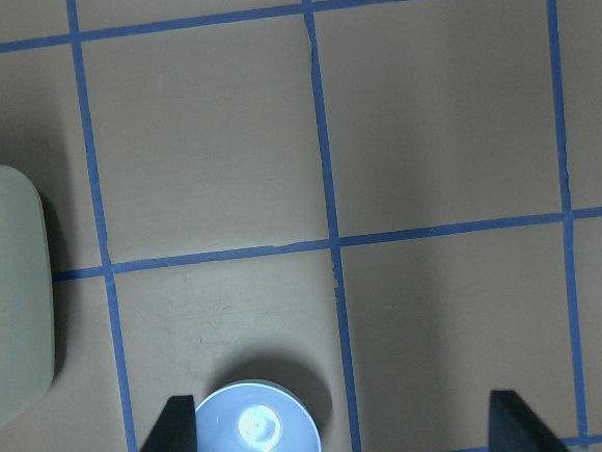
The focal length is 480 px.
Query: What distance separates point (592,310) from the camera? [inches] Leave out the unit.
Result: 19.7
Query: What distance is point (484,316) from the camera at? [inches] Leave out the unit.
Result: 19.8
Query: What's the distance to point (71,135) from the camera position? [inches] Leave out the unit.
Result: 19.9
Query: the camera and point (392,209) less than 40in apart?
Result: yep
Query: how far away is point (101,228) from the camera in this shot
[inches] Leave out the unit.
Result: 20.0
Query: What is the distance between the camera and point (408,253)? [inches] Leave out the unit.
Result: 19.8
